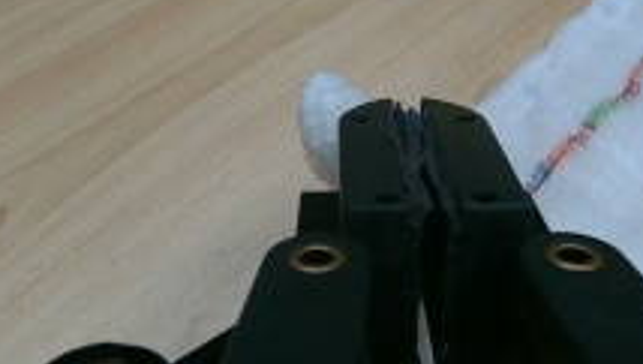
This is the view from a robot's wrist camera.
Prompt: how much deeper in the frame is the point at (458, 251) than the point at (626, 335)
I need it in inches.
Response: 0.8 inches

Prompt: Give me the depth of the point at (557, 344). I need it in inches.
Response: 2.6 inches

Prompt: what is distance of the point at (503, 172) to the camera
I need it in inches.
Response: 3.5 inches

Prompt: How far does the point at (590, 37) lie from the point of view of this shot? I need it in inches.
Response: 8.4 inches

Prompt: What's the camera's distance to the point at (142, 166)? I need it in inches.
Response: 7.5 inches

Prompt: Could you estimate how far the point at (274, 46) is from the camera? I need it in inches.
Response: 8.5 inches

